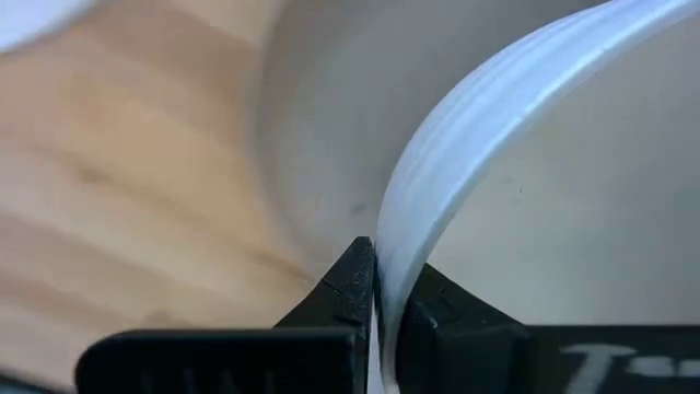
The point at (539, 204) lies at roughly 17.4 centimetres from the camera.
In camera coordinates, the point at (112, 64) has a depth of 15.3 centimetres.
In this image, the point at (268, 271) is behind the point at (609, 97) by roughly 5.2 centimetres.
